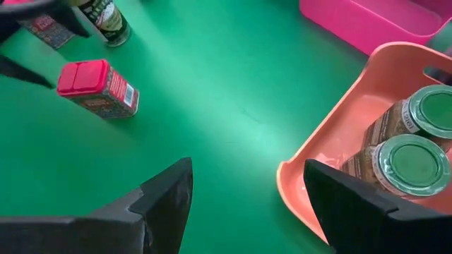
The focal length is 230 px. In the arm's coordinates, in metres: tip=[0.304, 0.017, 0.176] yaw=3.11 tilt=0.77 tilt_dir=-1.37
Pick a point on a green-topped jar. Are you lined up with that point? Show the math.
Green-topped jar: at (418, 116)
Where the gripper would land if it went straight down: (270, 199)
Gap right in the picture ≈ 0.118 m
Gap up in the picture ≈ 0.050 m
Picture right, in the arm's axes = (cos(yaw), sin(yaw)) = (cos(3.11), sin(3.11)) = (-1.000, 0.032)
Picture up, in the arm's axes = (-sin(yaw), cos(yaw)) = (-0.032, -1.000)
Move = gap right × picture right + gap up × picture up = 0.118 × (-1.000, 0.032) + 0.050 × (-0.032, -1.000) = (-0.120, -0.046) m
New position = tip + move = (0.304, 0.017) + (-0.120, -0.046) = (0.184, -0.029) m
Length of the move = √((-0.120)² + (-0.046)²) = 0.129 m
Lined up (within 0.02 m)? 0.129 ≥ 0.02, so no
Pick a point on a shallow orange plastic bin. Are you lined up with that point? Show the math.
Shallow orange plastic bin: at (393, 77)
Where the gripper would land if it went straight down: (270, 199)
Gap right in the picture ≈ 0.149 m
Gap up in the picture ≈ 0.129 m
Picture right, in the arm's axes = (cos(yaw), sin(yaw)) = (cos(3.11), sin(3.11)) = (-1.000, 0.032)
Picture up, in the arm's axes = (-sin(yaw), cos(yaw)) = (-0.032, -1.000)
Move = gap right × picture right + gap up × picture up = 0.149 × (-1.000, 0.032) + 0.129 × (-0.032, -1.000) = (-0.153, -0.124) m
New position = tip + move = (0.304, 0.017) + (-0.153, -0.124) = (0.151, -0.107) m
Length of the move = √((-0.153)² + (-0.124)²) = 0.197 m
Lined up (within 0.02 m)? 0.197 ≥ 0.02, so no
